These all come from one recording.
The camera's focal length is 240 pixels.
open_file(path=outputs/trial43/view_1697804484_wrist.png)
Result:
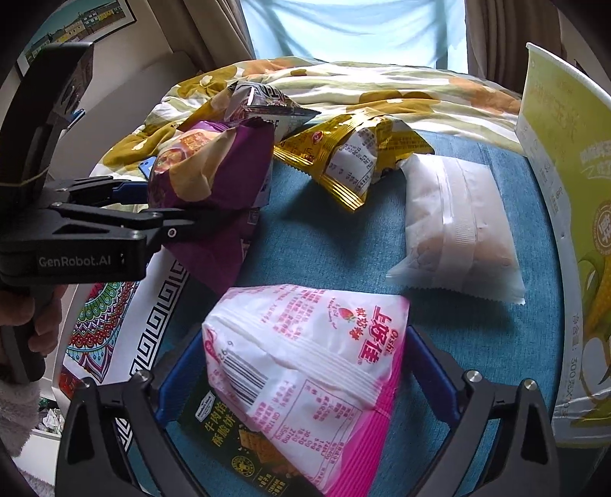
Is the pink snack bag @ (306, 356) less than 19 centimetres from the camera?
Yep
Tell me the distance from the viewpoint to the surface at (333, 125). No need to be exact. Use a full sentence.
The surface at (333, 125) sits 14 centimetres from the camera.
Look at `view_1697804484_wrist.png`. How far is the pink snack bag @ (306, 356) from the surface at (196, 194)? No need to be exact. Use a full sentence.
As the crow flies, the pink snack bag @ (306, 356) to the surface at (196, 194) is 10 centimetres.
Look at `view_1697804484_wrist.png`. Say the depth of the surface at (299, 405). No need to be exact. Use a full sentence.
Along the camera's viewing axis, the surface at (299, 405) is 7 centimetres out.
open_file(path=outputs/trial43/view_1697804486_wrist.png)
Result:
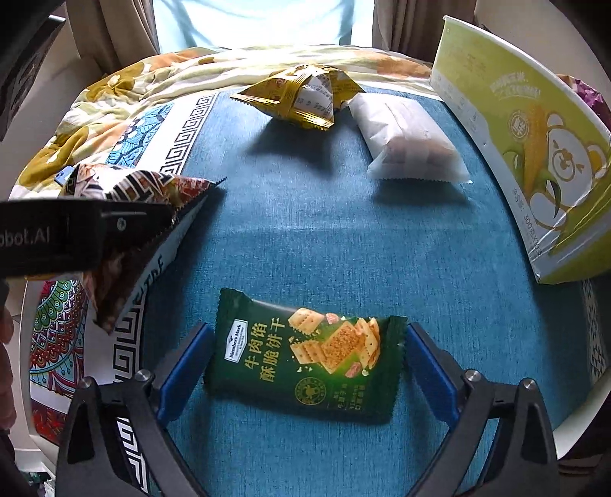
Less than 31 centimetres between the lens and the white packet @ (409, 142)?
Yep
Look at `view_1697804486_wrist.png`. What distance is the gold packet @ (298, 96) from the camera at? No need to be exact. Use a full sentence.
The depth at the gold packet @ (298, 96) is 14 centimetres.
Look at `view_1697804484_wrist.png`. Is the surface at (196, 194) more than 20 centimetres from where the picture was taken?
Nope
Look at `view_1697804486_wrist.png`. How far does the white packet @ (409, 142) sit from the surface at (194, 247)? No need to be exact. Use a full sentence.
Going straight from the surface at (194, 247) to the white packet @ (409, 142) covers 15 centimetres.
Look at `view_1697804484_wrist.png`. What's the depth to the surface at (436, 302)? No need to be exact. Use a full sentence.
Seen from the camera, the surface at (436, 302) lies at a depth of 11 centimetres.
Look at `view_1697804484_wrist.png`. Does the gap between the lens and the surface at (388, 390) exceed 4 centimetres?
Yep
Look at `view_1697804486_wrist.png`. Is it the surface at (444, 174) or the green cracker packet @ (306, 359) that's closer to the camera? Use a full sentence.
Between the surface at (444, 174) and the green cracker packet @ (306, 359), the one closer to the camera is the green cracker packet @ (306, 359).
